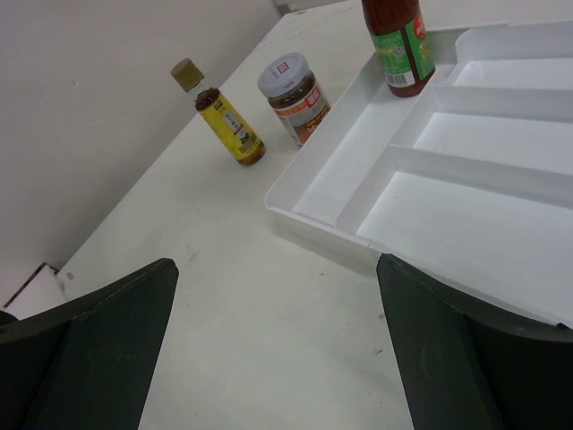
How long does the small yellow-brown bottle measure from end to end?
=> 6.0 inches.
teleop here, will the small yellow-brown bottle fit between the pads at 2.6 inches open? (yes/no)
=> Yes.
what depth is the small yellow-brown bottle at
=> 17.0 inches.
